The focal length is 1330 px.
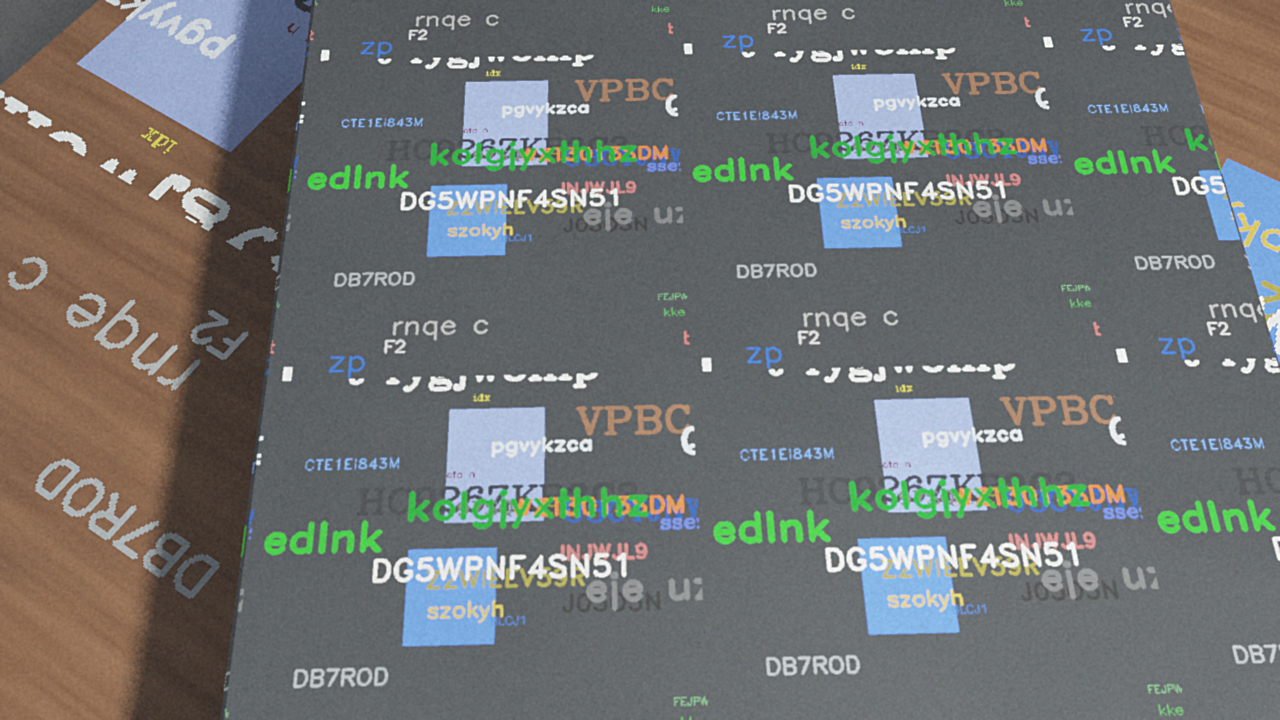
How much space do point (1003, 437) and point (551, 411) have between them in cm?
7.0

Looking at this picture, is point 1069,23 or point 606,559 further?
point 1069,23

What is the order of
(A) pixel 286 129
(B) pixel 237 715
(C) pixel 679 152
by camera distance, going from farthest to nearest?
(A) pixel 286 129, (C) pixel 679 152, (B) pixel 237 715

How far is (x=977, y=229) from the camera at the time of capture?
0.729ft

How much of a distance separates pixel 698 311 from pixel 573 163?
3.6 centimetres

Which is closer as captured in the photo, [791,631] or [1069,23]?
[791,631]

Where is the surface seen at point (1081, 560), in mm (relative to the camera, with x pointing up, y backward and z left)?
(-29, -194, -64)

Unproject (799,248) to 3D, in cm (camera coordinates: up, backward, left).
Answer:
(1.9, -22.0, -2.7)

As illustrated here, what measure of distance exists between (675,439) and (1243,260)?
0.100 metres

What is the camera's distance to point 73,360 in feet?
0.922

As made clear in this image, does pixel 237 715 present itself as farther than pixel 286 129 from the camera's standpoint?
No

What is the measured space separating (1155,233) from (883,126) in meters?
0.049

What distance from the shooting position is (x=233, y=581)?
0.257 m

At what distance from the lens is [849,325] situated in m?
0.213

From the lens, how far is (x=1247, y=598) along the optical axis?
0.626 ft

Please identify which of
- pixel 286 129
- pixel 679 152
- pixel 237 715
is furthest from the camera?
pixel 286 129

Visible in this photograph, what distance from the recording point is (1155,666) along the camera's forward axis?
18.6 cm

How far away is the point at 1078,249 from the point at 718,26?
0.077 meters

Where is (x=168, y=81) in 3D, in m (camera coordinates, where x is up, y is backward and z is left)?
(0.067, -0.319, 0.113)

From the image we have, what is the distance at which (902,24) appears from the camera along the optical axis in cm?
24.5

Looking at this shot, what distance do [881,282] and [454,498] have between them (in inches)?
3.05

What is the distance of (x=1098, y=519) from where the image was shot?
19.7cm

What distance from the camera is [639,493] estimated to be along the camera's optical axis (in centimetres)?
19.9
